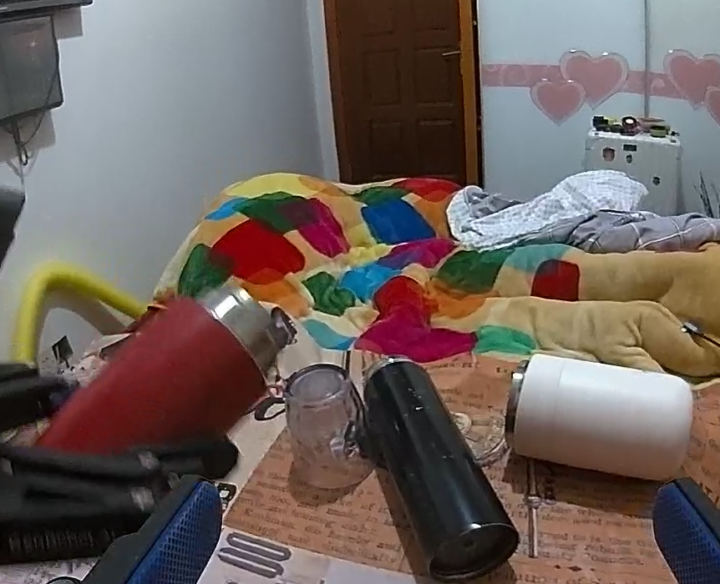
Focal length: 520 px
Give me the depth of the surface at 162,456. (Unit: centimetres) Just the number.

16.9

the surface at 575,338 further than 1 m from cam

No.

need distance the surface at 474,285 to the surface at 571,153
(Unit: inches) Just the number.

57.9

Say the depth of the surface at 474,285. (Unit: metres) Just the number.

0.876

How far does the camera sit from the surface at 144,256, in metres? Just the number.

1.792

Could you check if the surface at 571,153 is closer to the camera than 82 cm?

No.

